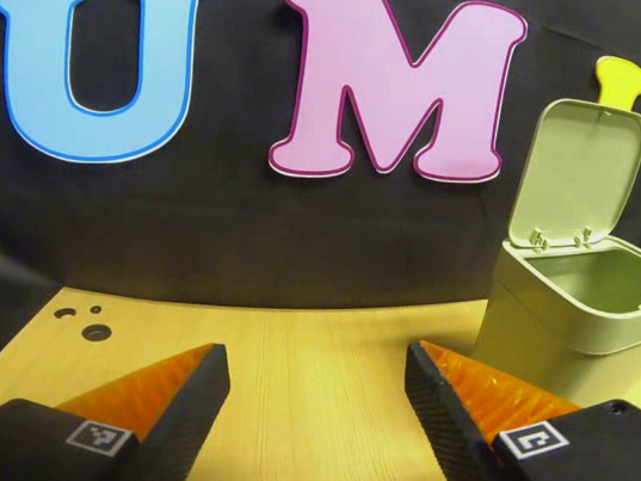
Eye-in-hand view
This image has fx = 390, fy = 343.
**Question:** Check which of the bin at pixel 583,314 and the surface at 161,223 is farther from the camera.
**Answer:** surface at 161,223

**Question:** Range to the surface at 48,338? In cm, please.
**Answer:** 52.0

**Question:** Along the viewing direction, how far away is the surface at 350,272? In cm, please.
**Answer:** 64.2

**Question:** the depth at the surface at 359,117? In cm, please.
**Answer:** 48.0

**Question:** Tell me: the surface at 542,322 or the surface at 289,441, which is nearer the camera?
**Answer:** surface at 542,322

**Question:** Range to the surface at 284,233? In cm, please.
**Answer:** 58.3

